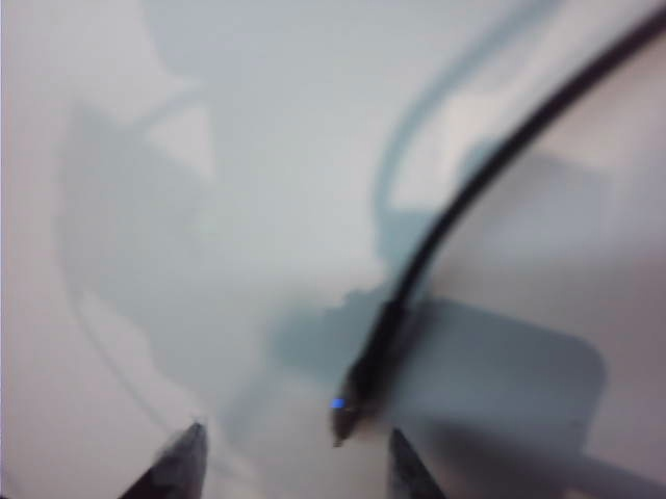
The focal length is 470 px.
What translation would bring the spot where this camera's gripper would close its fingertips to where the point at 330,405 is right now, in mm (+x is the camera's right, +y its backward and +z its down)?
(6, -38, 8)

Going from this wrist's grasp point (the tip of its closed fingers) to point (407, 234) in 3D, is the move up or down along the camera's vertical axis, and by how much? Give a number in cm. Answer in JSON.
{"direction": "up", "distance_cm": 4.0}

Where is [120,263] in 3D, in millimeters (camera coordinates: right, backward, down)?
(-74, -161, 5)

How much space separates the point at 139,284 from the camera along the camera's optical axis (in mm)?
159

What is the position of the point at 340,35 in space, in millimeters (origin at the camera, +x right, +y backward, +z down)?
(0, -94, -42)

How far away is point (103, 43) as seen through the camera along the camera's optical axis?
128 millimetres

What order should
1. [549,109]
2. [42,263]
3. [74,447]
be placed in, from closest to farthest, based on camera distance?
[549,109]
[42,263]
[74,447]

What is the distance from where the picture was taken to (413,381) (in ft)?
0.380

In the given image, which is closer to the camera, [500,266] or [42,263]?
[500,266]

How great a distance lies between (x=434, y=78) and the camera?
0.088 m

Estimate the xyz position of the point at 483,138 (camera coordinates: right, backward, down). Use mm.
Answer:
(27, -87, -20)

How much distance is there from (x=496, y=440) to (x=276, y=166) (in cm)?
8.2

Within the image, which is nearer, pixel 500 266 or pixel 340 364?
pixel 500 266

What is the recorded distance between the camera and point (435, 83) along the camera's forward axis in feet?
0.289

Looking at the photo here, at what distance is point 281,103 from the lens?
106mm

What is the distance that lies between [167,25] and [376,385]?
0.331 ft

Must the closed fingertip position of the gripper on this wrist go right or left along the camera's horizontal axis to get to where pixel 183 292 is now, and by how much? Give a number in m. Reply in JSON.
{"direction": "left", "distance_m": 0.040}

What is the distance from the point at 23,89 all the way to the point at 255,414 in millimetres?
129

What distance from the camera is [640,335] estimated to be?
0.086 metres

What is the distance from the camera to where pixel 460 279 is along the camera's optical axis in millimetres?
100

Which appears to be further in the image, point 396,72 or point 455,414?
point 455,414

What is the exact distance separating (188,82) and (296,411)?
3.80 inches

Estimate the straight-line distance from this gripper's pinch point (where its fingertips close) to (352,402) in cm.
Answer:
2.5

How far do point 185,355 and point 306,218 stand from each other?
0.253 ft

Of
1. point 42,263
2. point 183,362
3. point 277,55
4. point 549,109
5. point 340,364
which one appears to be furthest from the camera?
point 42,263

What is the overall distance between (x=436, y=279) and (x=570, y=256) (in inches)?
1.06

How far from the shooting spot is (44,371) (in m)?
0.225
